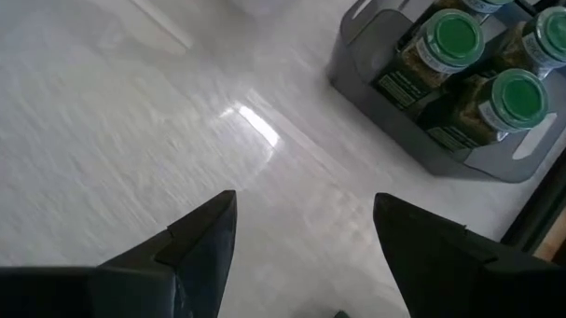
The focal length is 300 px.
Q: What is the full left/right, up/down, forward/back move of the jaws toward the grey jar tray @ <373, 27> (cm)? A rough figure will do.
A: 9 right; 7 up; 27 forward
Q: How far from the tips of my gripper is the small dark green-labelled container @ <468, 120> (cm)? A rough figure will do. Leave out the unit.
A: 19
